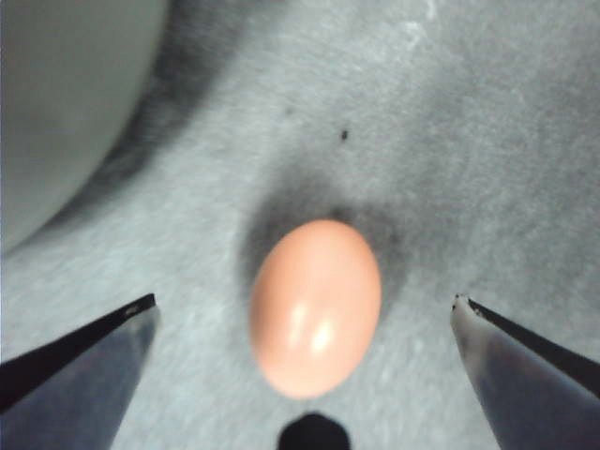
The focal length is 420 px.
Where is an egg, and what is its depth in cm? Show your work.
Location: (315, 307)
Edges: (307, 398), (322, 219)
Apparent size = sqrt((322 - 307)**2 + (398 - 219)**2) = 180 px
Actual size ~ 5.9 cm
Distance = focal length * actual size / apparent size = 420 * 5.9 / 180 = 13.8 cm
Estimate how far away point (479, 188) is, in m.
0.161
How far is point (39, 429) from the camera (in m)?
0.079
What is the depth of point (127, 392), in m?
0.109
